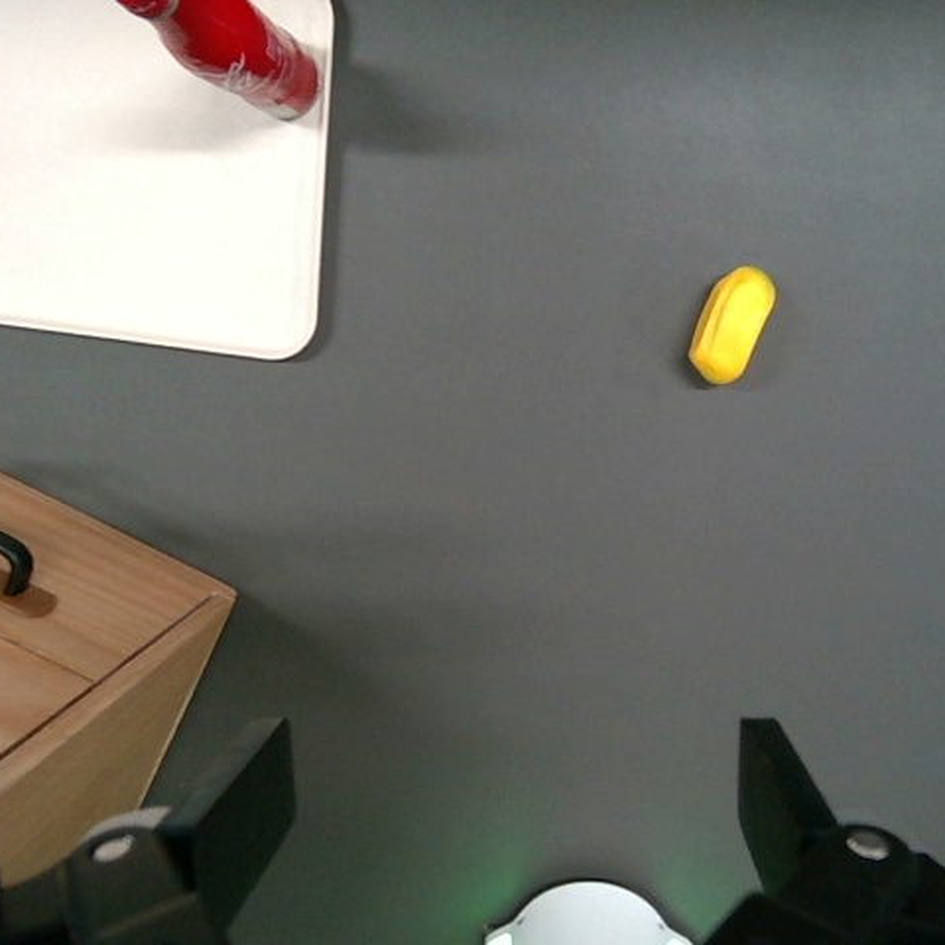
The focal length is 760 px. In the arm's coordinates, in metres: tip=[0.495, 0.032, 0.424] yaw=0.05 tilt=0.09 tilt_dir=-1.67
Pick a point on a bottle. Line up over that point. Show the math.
Bottle: pixel (223, 40)
Where the gripper would land: (552, 419)
Gap right in the image ≈ -0.173 m
Gap up in the image ≈ 0.230 m
Image right, in the arm's axes = (cos(yaw), sin(yaw)) = (cos(0.05), sin(0.05)) = (0.999, 0.050)
Image up, in the arm's axes = (-sin(yaw), cos(yaw)) = (-0.050, 0.999)
Move = gap right × image right + gap up × image up = -0.173 × (0.999, 0.050) + 0.230 × (-0.050, 0.999) = (-0.184, 0.221) m
Goal = tip + move = (0.495, 0.032) + (-0.184, 0.221) = (0.311, 0.253) m
Length of the move = √((-0.184)² + 0.221²) = 0.288 m
Lined up before the move (within 0.02 m)? 0.288 ≥ 0.02, so no
